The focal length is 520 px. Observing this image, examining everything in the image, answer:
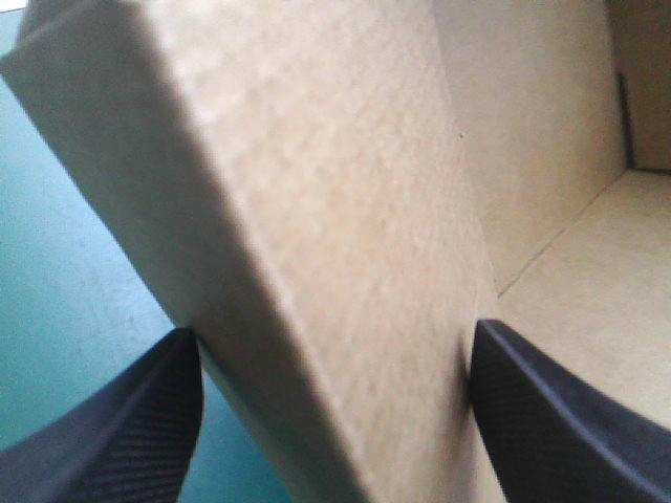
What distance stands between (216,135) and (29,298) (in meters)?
0.374

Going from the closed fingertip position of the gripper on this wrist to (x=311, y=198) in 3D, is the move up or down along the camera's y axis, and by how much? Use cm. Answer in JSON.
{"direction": "up", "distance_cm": 3.6}

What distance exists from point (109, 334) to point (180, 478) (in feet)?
0.993

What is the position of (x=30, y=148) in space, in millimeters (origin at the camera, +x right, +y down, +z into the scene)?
(-246, -64, 429)

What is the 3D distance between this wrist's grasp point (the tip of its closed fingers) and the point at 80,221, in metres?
0.353

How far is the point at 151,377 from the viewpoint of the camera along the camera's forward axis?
0.092 metres

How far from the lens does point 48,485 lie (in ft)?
0.203

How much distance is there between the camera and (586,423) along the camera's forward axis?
75mm

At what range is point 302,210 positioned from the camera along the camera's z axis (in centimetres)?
8.1

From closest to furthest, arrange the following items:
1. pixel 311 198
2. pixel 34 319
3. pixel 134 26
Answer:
pixel 134 26 < pixel 311 198 < pixel 34 319

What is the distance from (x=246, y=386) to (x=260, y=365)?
17mm

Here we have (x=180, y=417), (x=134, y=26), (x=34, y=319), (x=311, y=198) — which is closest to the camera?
(x=134, y=26)

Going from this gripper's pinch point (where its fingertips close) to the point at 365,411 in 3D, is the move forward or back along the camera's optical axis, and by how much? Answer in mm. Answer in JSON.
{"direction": "back", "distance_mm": 29}

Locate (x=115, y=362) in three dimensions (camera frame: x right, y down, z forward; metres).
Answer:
(-0.152, 0.097, 0.369)

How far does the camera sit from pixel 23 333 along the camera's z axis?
1.200 feet

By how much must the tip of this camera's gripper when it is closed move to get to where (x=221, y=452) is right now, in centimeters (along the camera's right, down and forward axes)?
(-7.6, 12.3, 23.7)

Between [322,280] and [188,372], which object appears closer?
[322,280]

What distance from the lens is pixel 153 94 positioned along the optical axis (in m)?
0.067

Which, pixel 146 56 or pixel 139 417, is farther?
pixel 139 417

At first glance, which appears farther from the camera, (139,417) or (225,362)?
(225,362)

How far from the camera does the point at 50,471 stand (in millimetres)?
66

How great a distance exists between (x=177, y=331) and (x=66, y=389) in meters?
0.299

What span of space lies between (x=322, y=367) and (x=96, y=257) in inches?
14.30

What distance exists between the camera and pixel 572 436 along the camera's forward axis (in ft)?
0.243

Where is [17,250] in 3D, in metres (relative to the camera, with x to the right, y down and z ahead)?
(-0.233, 0.019, 0.390)

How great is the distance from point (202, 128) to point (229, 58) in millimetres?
11

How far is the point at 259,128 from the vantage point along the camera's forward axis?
0.245ft
